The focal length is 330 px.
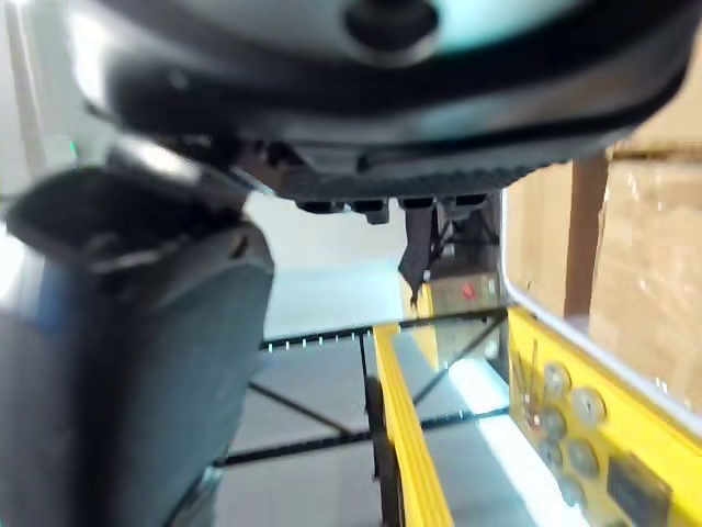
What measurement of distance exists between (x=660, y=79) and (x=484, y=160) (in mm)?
26

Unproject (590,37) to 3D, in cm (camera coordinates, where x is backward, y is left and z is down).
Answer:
(-4.2, -3.0, -3.0)

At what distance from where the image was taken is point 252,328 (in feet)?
0.255

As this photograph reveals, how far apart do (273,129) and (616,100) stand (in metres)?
0.052

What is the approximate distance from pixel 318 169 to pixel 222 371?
47 millimetres

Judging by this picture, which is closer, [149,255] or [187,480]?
[149,255]

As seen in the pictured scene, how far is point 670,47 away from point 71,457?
10.4 cm

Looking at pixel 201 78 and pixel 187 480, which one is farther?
pixel 187 480

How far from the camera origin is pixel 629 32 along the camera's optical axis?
4.2 cm

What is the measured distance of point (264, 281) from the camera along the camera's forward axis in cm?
7.7

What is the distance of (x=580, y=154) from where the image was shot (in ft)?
0.199

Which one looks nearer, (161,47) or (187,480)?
(161,47)

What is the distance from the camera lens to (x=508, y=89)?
1.83 inches

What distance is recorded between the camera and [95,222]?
0.153 ft

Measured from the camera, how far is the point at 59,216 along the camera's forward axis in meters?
0.045

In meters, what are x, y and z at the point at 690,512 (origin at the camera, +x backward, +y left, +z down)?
(-0.637, -0.681, 0.492)

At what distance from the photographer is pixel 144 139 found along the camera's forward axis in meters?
0.056

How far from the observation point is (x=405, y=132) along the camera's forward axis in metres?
0.052

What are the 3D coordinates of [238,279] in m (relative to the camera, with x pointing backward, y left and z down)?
(-0.066, 0.024, 0.002)
